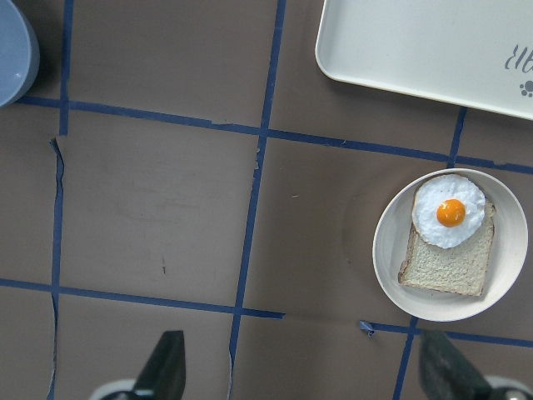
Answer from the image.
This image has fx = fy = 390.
Input: If the camera's axes are x right, y up, z backward, what are the coordinates of the egg relative to the camera, in centimetres?
Output: (21.5, -1.0, -46.5)
Input: What is the camera-relative position of the bread, in centimetres, with the axes x right, y up, z backward?
Output: (23.7, -9.2, -49.6)
